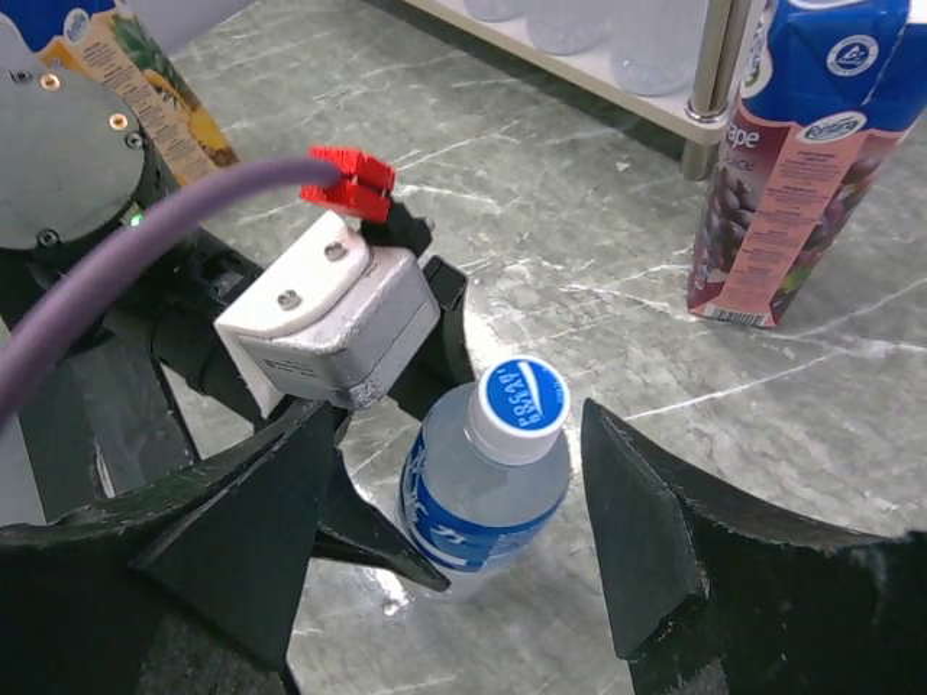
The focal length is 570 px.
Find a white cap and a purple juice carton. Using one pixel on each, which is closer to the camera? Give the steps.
White cap: pixel (519, 401), depth ≈ 17.5 cm
Purple juice carton: pixel (832, 97), depth ≈ 23.0 cm
Comparison: 17.5 < 23.0
Closer to the camera: white cap
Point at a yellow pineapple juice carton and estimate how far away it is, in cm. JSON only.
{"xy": [94, 39], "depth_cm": 40.1}
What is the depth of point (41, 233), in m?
0.146
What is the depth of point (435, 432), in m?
0.207
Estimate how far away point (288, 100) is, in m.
0.598
